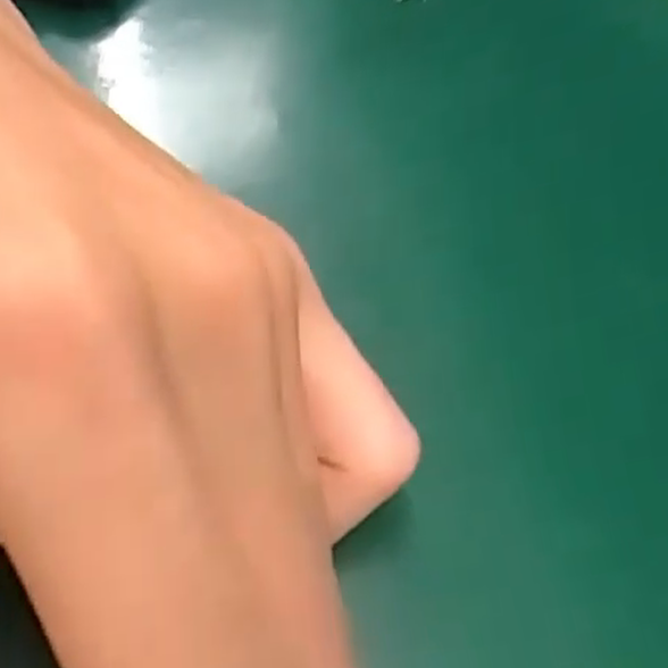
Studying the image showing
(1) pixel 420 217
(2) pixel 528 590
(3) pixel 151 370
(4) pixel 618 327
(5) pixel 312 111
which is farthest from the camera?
(2) pixel 528 590

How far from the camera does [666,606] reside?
19.08 inches

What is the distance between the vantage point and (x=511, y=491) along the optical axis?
481mm

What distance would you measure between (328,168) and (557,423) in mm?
191

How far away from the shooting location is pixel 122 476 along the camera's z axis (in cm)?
8.5

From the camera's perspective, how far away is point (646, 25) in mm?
322

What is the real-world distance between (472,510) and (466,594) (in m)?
0.044

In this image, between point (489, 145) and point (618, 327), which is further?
point (618, 327)

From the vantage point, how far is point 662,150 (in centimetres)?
37.5

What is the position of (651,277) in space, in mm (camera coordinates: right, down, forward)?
(144, -27, 423)

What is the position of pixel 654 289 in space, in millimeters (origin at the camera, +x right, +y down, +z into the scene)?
(146, -22, 427)

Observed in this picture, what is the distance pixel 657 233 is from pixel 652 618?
20.1 cm

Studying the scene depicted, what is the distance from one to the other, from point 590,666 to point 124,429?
17.81 inches

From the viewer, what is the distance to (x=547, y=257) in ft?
1.354

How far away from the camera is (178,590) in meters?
0.085

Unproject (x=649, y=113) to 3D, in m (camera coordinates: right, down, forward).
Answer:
(0.124, -0.088, 0.358)

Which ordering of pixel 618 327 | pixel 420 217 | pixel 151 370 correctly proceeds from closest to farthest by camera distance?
1. pixel 151 370
2. pixel 420 217
3. pixel 618 327

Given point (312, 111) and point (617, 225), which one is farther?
point (617, 225)

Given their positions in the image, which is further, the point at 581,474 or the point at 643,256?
the point at 581,474

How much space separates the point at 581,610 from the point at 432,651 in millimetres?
78

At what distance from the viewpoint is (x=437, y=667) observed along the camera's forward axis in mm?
488

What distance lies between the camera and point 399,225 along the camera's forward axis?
1.289ft

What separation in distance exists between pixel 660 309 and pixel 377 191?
0.151 meters
